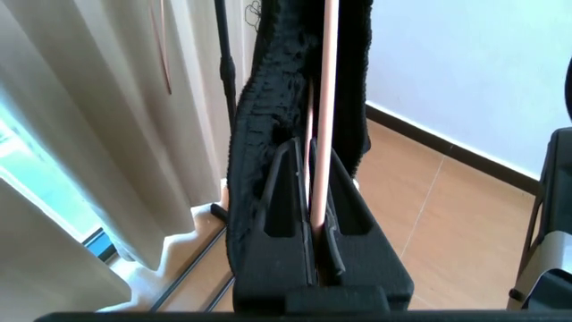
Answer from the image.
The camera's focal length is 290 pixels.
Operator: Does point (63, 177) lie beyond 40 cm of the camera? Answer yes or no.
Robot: Yes
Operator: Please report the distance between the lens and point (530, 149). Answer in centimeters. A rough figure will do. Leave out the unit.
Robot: 134
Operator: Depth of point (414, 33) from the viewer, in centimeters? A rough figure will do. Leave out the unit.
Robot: 134
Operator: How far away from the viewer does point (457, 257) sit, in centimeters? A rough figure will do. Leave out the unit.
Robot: 124
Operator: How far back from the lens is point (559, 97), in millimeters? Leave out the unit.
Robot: 1154
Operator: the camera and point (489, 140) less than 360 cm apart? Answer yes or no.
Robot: Yes
